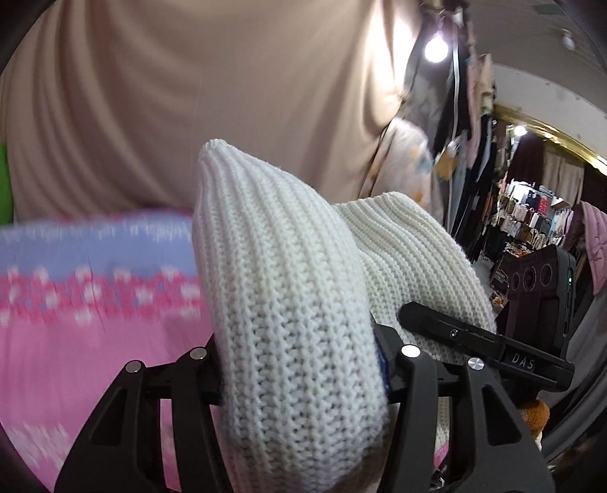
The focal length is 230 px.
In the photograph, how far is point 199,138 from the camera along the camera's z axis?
1.528 feet

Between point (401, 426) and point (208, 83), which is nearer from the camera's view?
point (401, 426)

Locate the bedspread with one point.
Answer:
[94, 333]

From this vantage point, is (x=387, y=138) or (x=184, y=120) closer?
(x=184, y=120)

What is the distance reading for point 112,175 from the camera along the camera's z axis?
1.351 ft

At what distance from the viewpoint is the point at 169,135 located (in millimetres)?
421

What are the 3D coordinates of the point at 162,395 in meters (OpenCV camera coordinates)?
(-0.051, 0.054, 0.062)

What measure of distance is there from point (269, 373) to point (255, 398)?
10 mm

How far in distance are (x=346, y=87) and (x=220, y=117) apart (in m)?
0.409

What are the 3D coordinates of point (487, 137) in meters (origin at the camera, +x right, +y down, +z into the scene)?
(1.462, -0.862, 1.256)

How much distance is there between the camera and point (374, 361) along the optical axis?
2.96 inches

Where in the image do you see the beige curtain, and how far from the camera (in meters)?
(190, 94), 0.387 meters

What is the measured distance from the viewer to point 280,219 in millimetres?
93

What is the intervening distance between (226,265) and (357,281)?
0.052m

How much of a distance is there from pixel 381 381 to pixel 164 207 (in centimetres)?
63.8

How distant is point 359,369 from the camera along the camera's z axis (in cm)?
7.0

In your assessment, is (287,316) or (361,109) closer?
(287,316)

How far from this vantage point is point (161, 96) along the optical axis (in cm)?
35.4

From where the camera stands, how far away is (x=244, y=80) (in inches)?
17.13
